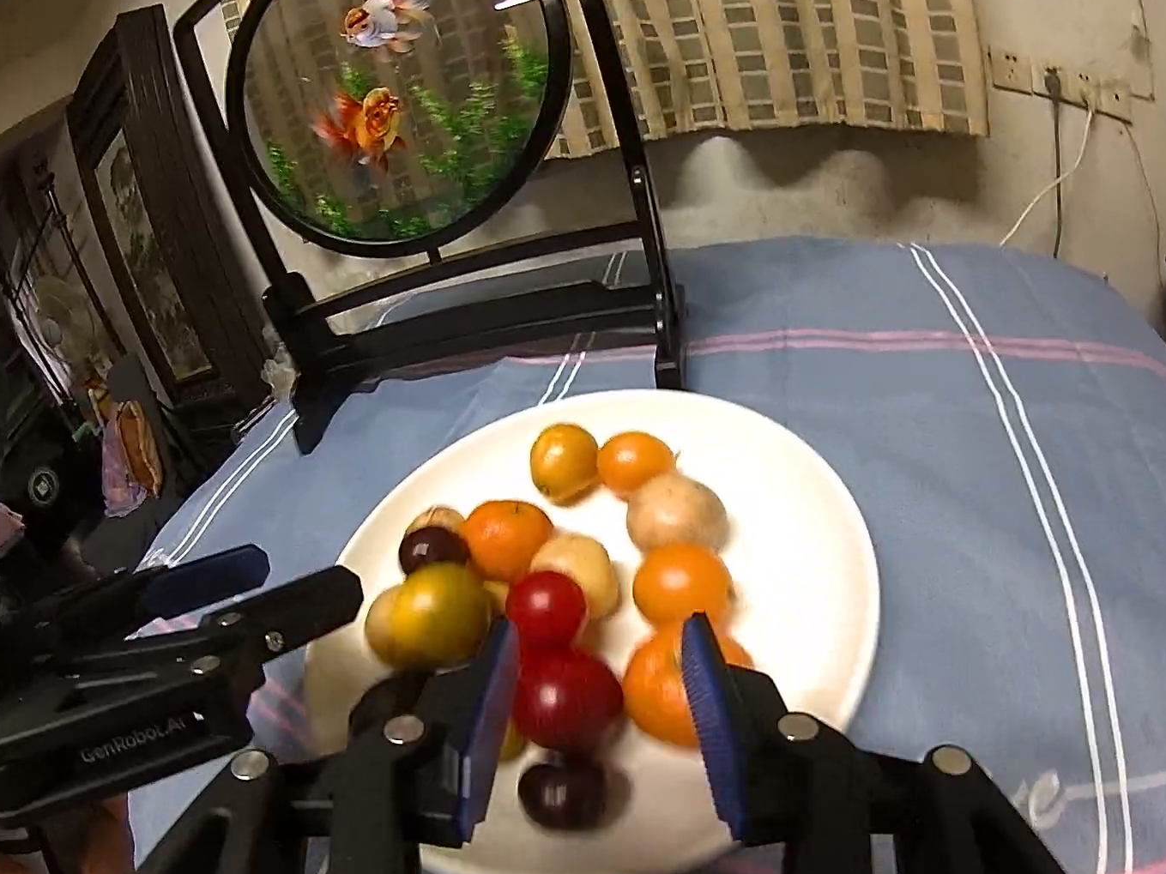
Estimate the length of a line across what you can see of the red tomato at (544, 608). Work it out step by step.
True size ≈ 3.0 cm
Edge pixels: (505, 611), (586, 606)
Size in pixels = √((586 − 505)² + (611 − 606)²) = 81 px
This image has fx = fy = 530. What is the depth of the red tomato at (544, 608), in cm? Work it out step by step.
Depth = focal length × true size ÷ size in pixels = 530 × 3.0 ÷ 81 = 19.6 cm
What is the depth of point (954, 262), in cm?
35.7
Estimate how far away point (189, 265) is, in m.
1.030
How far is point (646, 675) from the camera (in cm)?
16.5
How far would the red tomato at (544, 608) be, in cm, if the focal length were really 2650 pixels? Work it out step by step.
Depth = focal length × true size ÷ size in pixels = 2650 × 3.0 ÷ 81 = 98.1 cm
